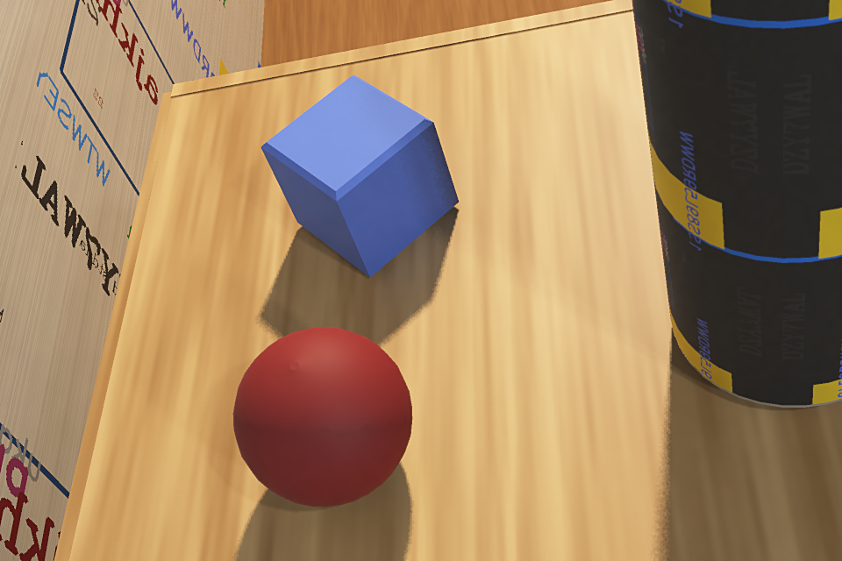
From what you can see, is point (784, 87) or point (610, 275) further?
point (610, 275)

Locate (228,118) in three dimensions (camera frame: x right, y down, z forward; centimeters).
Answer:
(-6.1, -5.2, 35.8)

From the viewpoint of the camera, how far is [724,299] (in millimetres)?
222

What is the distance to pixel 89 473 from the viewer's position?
0.927 feet

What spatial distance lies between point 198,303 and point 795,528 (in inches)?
6.52

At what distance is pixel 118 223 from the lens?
2.076 ft

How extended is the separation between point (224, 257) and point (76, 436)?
0.254 m

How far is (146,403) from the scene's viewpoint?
11.51 inches

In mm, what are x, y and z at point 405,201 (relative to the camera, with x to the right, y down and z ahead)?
(-4, -21, 293)

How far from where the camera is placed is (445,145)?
32.6cm

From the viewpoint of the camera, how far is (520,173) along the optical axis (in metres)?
0.312

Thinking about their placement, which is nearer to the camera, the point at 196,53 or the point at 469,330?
the point at 469,330

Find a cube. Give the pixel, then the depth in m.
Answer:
[362,173], 0.279 m

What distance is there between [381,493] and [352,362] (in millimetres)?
38

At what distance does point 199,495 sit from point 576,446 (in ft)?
0.299

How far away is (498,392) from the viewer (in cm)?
26.8

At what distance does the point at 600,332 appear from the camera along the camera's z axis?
27.2 cm

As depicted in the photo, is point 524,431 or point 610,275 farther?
point 610,275
